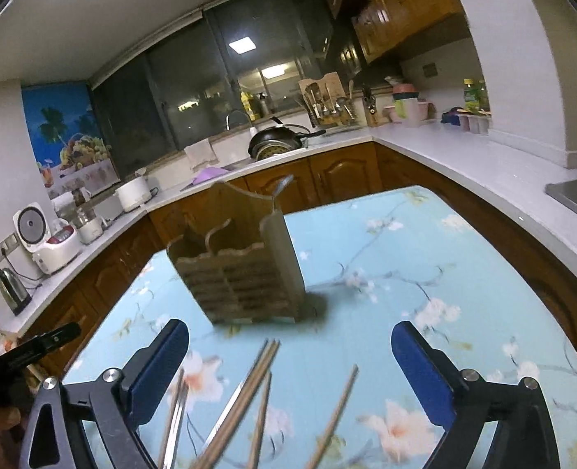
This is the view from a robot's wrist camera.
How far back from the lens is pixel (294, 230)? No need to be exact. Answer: The camera is 0.56 m from pixel (294, 230).
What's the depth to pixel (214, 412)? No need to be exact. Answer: I'd estimate 0.22 m.
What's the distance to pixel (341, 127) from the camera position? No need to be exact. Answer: Its depth is about 1.56 m.
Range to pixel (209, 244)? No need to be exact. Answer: It's 0.29 m away.
